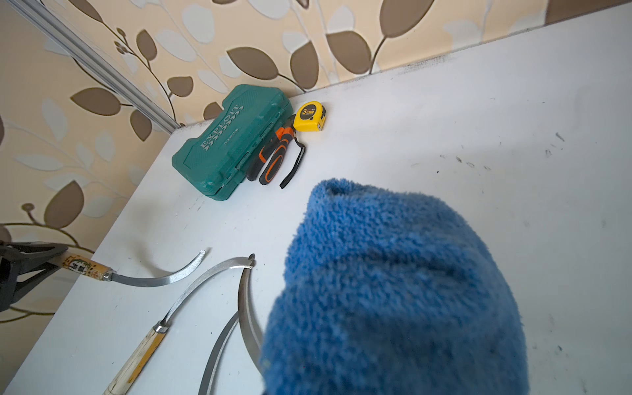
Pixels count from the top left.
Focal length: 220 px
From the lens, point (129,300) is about 411 mm away.
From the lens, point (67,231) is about 558 mm away.
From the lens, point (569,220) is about 207 mm away.
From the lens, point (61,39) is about 534 mm away.
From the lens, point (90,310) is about 445 mm away.
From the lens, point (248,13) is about 418 mm away.
